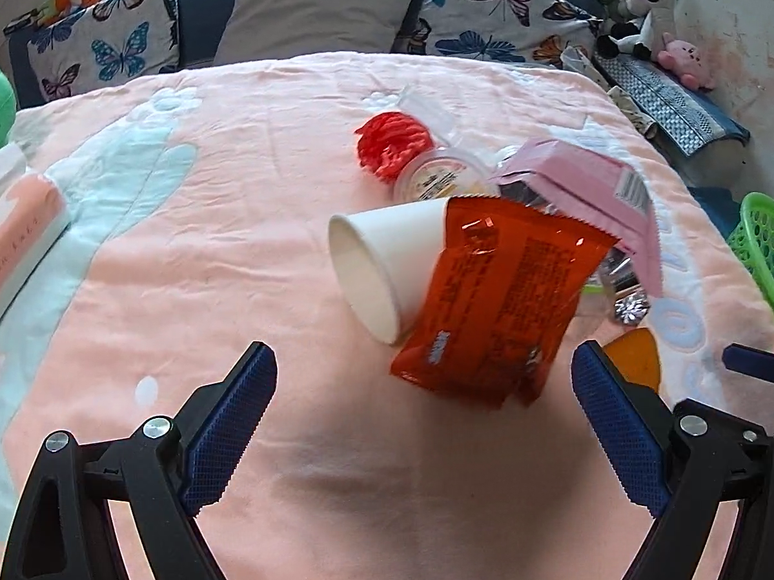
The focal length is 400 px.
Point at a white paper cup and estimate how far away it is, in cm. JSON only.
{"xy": [376, 263], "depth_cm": 18.9}
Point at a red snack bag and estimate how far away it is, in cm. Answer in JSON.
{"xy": [500, 302], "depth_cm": 18.5}
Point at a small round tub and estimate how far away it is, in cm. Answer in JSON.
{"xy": [441, 179], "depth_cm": 26.2}
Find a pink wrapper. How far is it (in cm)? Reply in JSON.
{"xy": [589, 184], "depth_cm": 21.4}
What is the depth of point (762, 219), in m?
0.40
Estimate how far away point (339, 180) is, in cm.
31.5
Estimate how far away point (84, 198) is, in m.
0.27
